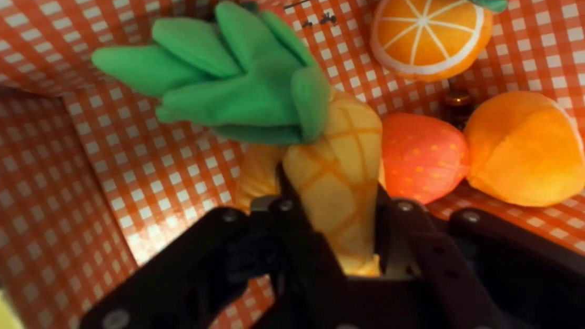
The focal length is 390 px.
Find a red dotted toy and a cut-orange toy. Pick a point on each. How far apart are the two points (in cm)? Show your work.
Red dotted toy: at (424, 157), depth ≈ 18.7 cm
Cut-orange toy: at (424, 29), depth ≈ 18.6 cm
Gap in the image plane ≈ 6.2 cm
Depth gap = 18.7 - 18.6 = 0.1 cm
Total distance = √(gap in the image plane² + depth gap²) = √(6.2² + 0.1²) = 6.2 cm
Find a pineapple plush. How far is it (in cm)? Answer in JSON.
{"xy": [345, 168], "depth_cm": 13.5}
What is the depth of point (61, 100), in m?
0.20
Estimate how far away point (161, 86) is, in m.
0.14
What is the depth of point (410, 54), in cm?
19.2
